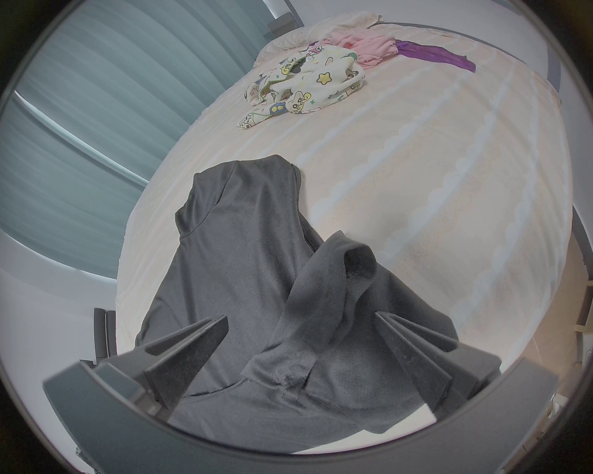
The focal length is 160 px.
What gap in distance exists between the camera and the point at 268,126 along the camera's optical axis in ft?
0.90

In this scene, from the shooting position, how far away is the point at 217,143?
0.37 m

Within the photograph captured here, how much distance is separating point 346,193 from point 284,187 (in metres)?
0.07

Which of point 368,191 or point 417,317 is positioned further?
point 368,191

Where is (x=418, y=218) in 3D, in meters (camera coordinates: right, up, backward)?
(0.107, 0.017, -0.119)

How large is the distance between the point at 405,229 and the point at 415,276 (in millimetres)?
41

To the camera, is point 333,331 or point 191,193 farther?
point 191,193

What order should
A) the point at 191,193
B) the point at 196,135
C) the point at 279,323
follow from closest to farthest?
the point at 279,323, the point at 191,193, the point at 196,135

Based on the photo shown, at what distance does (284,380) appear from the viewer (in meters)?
0.10

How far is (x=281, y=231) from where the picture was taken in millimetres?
171

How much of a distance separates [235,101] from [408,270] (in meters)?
0.75

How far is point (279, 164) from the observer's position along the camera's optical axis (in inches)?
7.48

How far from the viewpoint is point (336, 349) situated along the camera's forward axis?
0.342 ft

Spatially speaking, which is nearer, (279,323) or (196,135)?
(279,323)

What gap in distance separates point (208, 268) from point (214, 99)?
151.0cm

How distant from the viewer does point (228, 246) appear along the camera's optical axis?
20.2cm

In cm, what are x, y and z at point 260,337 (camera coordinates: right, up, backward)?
(-3.5, -9.9, -14.0)

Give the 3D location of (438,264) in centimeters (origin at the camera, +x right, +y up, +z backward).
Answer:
(11.3, -2.2, -10.0)

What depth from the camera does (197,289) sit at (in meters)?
0.21

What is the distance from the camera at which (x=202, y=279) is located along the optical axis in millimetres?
207

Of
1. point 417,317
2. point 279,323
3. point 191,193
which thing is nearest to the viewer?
point 417,317

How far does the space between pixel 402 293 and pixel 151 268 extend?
20.58 inches

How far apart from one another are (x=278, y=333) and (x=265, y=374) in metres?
0.04
